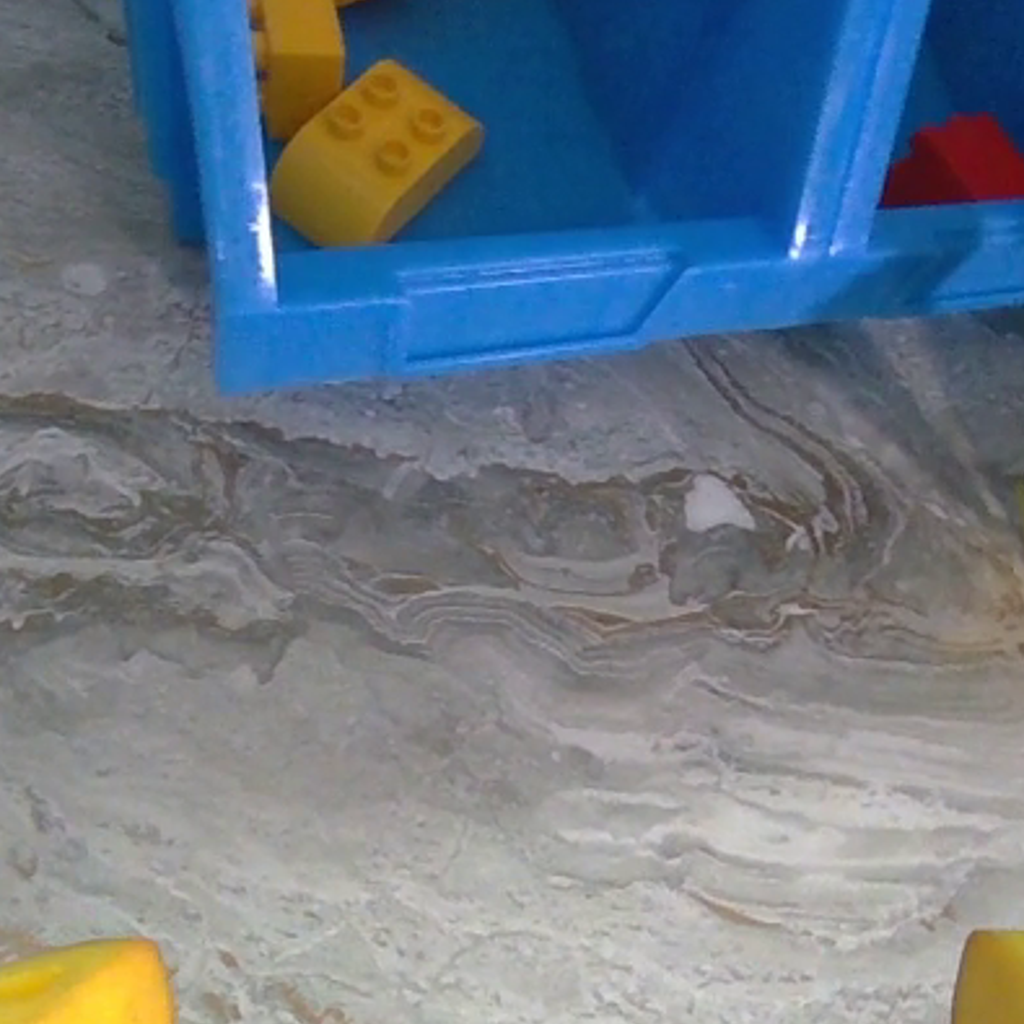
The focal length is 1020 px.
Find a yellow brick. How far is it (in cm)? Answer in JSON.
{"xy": [390, 141], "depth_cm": 27.3}
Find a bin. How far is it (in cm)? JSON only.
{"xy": [677, 174], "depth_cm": 29.3}
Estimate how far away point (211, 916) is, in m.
0.220
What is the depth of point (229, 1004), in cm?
21.5
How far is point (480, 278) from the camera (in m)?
0.230
